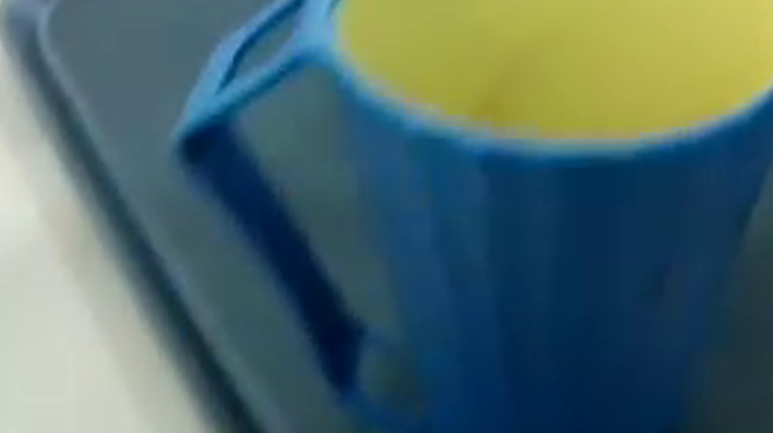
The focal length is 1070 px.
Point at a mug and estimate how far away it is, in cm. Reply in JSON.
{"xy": [532, 216], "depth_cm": 15.5}
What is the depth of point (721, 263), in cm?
18.0
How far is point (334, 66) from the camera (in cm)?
15.7
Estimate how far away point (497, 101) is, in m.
0.202
